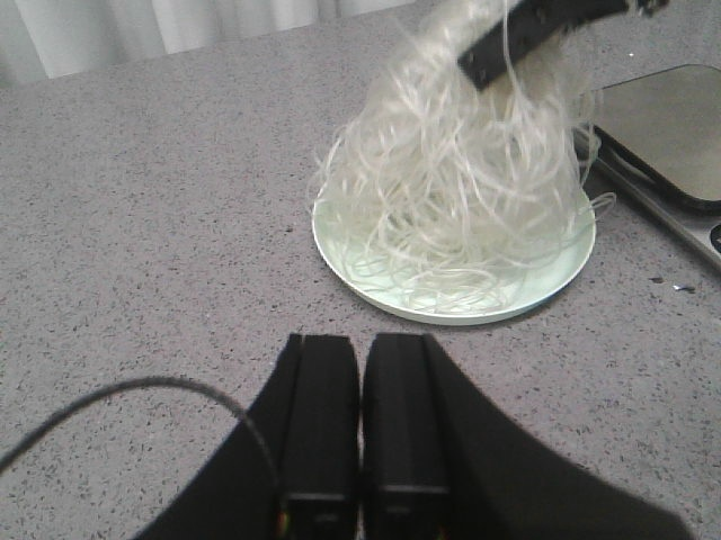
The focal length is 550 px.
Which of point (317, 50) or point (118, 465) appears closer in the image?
point (118, 465)

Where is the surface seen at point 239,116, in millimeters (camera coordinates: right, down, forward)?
(-114, -121, 519)

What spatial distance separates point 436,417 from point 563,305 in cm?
26.5

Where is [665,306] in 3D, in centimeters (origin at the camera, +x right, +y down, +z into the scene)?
(17.8, 3.6, 32.7)

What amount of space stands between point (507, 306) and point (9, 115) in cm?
51.4

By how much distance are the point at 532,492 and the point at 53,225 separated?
43.8 centimetres

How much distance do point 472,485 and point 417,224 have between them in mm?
256

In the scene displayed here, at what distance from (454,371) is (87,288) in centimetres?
33.6

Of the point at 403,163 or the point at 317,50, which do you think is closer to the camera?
the point at 403,163

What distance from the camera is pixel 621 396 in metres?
0.288

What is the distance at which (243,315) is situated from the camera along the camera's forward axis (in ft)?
1.126

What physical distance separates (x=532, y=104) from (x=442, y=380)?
0.797 ft

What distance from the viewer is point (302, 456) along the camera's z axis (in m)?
0.080

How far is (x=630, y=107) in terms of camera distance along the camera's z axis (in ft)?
1.357

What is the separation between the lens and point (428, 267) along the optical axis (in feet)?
1.079

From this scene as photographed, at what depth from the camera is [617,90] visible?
433mm

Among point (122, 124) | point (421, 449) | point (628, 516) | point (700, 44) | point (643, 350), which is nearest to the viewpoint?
point (628, 516)

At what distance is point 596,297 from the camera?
0.335 m

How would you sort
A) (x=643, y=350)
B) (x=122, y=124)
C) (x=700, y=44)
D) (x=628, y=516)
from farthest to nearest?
(x=700, y=44)
(x=122, y=124)
(x=643, y=350)
(x=628, y=516)

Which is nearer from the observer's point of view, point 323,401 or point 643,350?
point 323,401

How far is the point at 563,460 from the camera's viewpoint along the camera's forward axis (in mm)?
73

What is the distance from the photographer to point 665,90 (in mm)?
427

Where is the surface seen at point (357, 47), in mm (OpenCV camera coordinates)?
(-4, -217, 611)
